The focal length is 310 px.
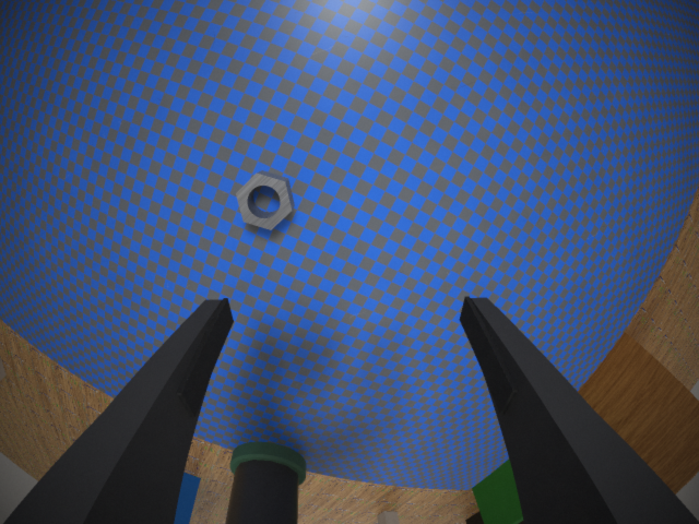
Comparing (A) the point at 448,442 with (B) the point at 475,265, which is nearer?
(B) the point at 475,265

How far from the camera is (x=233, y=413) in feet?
0.908

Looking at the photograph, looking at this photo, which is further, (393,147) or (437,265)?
(437,265)

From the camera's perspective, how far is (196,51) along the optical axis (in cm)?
15.7

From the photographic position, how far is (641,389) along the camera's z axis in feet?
2.910

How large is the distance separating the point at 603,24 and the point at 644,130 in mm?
110

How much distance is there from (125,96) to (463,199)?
10.10 inches

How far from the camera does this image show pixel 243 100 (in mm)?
175

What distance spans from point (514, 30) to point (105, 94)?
30.3 centimetres

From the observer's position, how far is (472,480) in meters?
0.375

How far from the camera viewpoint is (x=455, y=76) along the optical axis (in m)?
0.176

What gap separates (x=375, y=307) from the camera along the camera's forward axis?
0.781 ft

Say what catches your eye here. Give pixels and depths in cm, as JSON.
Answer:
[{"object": "nut", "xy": [255, 211], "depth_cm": 19.3}]

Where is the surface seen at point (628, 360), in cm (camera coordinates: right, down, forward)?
(132.2, 46.8, 101.8)

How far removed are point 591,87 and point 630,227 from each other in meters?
0.149

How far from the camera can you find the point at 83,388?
1.082 meters

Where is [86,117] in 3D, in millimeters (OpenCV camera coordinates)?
(-200, -110, 162)
